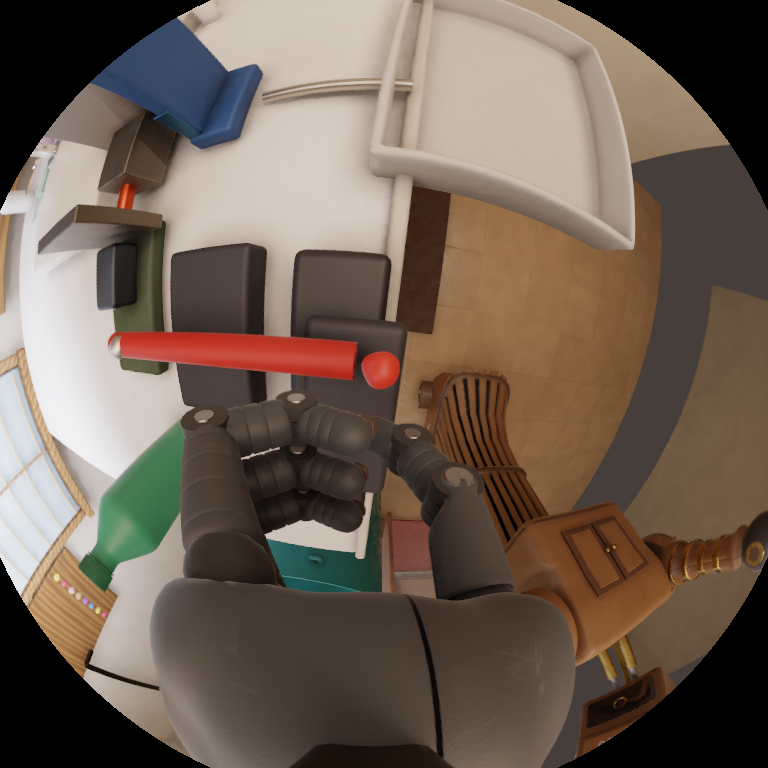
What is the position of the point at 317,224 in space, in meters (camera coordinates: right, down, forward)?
(-0.074, -0.178, 0.238)

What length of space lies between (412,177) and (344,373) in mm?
224

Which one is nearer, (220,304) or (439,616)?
(439,616)

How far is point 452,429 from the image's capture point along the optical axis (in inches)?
39.82

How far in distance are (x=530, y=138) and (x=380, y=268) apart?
1.041 feet

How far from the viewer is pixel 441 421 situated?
1.092 metres

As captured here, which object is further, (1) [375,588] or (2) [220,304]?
(1) [375,588]

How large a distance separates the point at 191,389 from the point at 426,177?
0.371 metres

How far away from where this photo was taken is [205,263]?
20.3 cm

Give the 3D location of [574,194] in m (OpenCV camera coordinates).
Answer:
(0.275, -0.274, 0.219)

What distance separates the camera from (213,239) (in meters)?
0.234

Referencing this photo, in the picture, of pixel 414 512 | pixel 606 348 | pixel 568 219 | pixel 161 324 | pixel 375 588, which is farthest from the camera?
pixel 414 512

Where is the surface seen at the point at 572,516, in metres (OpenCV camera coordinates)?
(0.405, 0.285, 0.387)

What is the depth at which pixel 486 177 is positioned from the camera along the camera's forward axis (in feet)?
0.573

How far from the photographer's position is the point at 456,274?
112.7 cm

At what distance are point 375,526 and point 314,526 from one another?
2.619 feet

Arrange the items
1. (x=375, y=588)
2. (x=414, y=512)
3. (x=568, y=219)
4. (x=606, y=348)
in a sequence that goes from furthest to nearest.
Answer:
(x=414, y=512) > (x=606, y=348) > (x=375, y=588) > (x=568, y=219)

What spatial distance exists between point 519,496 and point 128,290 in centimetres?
104.0

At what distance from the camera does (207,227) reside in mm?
226

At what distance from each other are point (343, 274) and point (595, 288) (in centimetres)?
171.1

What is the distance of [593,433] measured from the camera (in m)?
1.537

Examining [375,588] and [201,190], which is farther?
[375,588]

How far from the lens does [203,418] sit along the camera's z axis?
0.212ft
